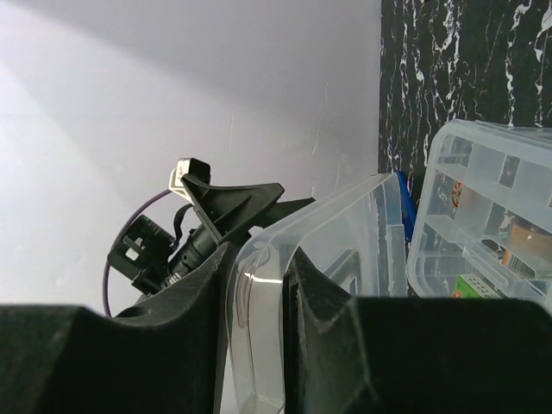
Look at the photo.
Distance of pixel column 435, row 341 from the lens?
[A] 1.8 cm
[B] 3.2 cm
B
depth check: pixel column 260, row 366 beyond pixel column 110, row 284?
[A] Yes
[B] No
B
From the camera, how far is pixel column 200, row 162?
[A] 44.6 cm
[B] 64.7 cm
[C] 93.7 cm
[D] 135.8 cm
A
